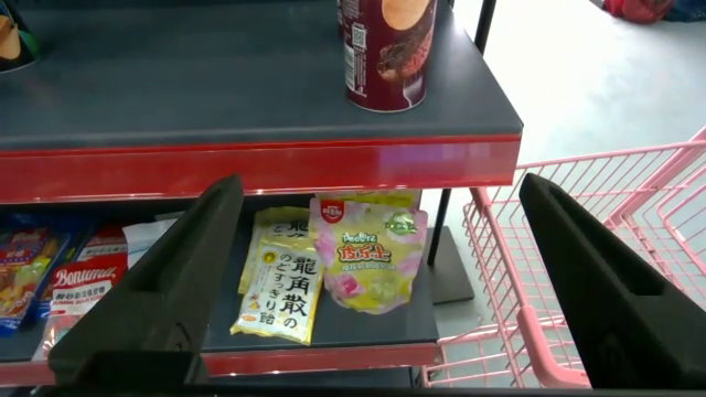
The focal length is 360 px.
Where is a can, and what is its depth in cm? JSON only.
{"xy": [388, 25], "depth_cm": 23.8}
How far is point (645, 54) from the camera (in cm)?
225.5
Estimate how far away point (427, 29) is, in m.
0.253
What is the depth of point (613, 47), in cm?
229.6
